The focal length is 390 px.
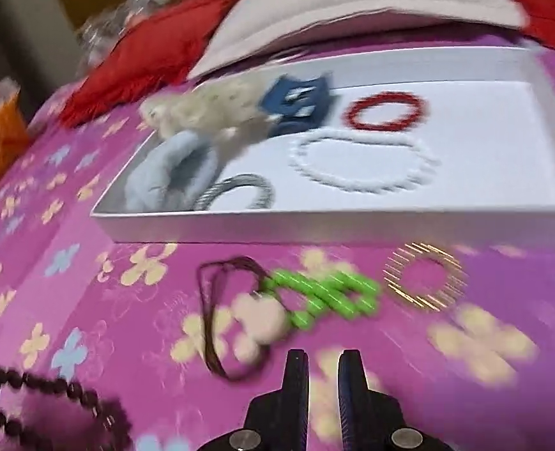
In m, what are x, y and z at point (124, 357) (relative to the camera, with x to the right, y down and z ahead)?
(-0.095, 0.078, 0.218)

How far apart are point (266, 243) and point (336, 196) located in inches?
2.11

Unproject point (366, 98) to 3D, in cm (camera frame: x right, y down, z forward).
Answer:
(7.3, -10.9, 31.7)

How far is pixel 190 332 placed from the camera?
214 mm

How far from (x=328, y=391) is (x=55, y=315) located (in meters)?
0.23

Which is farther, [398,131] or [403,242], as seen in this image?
[398,131]

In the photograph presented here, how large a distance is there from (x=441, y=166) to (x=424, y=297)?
10.2 cm

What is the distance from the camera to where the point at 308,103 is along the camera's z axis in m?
0.30

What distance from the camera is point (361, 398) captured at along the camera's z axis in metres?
0.09

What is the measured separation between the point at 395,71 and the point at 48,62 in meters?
1.76

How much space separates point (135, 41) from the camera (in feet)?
1.95

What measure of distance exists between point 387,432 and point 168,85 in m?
0.59

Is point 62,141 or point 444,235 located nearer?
point 444,235

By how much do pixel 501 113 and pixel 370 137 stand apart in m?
0.11

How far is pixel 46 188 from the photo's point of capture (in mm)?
470

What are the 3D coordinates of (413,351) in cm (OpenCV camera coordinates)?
(6.0, 5.6, 16.2)

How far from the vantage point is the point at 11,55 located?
1.42 m

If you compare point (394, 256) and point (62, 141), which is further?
point (62, 141)

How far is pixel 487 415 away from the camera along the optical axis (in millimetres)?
128

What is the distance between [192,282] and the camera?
9.53 inches

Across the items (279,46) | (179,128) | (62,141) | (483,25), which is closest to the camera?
(179,128)

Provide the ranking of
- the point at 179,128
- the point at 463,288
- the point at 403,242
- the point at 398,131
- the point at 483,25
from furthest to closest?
the point at 483,25 > the point at 179,128 > the point at 398,131 > the point at 403,242 > the point at 463,288

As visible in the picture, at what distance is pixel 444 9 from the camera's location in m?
0.36
